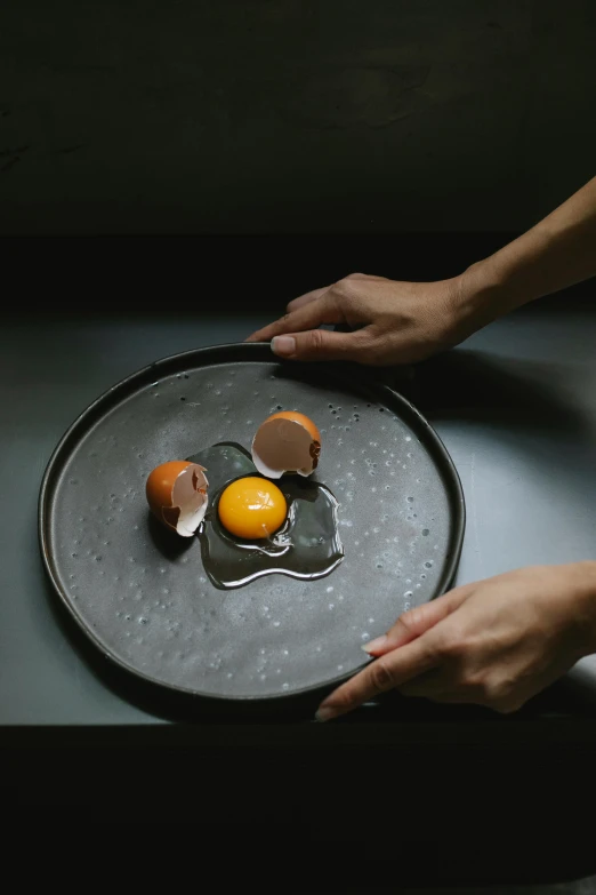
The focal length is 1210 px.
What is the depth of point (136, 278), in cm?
93.8
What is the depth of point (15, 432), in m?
0.836
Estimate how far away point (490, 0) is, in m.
0.826
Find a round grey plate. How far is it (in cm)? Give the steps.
Pixel: (275, 608)
Edges: (42, 540), (464, 512)
Size in the image = sqrt((464 - 42)^2 + (540 - 512)^2) = 423 px
Real size ≈ 26.3 cm
Distance = focal length * real size / size in the image = 1210 * 26.3 / 423 = 75.2 cm
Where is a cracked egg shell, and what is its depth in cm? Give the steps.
Pixel: (287, 445)
Edges: (254, 462), (317, 429)
Size in the image = sqrt((317 - 254)^2 + (462 - 429)^2) = 71 px
Real size ≈ 4.6 cm
Distance = focal length * real size / size in the image = 1210 * 4.6 / 71 = 78.4 cm
